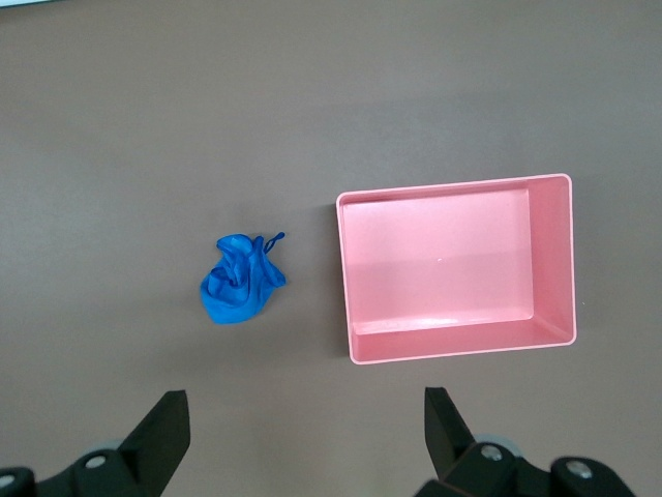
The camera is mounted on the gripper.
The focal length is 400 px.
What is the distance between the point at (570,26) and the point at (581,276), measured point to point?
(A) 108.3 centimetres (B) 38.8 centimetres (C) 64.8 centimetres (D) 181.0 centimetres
(B)
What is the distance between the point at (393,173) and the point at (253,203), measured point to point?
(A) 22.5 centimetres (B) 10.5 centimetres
(A)
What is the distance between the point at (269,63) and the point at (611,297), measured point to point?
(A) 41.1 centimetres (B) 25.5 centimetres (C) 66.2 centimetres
(C)
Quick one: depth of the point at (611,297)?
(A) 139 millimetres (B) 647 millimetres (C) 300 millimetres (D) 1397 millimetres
(B)
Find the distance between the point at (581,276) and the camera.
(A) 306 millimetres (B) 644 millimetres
(B)
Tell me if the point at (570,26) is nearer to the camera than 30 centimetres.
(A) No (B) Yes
(A)
